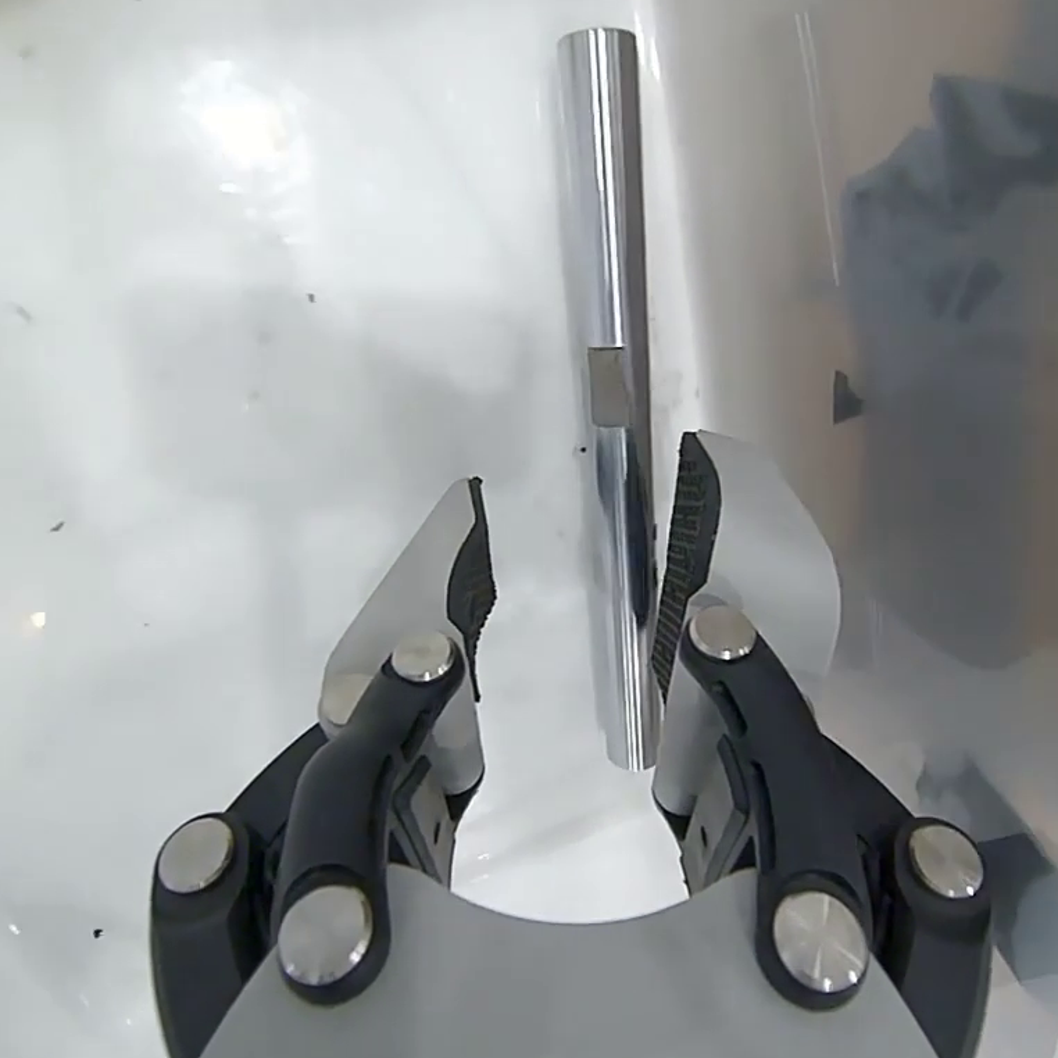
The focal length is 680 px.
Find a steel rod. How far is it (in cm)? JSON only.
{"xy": [603, 297], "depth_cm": 12.9}
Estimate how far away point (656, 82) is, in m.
0.127
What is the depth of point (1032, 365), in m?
0.076
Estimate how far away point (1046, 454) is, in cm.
7.7
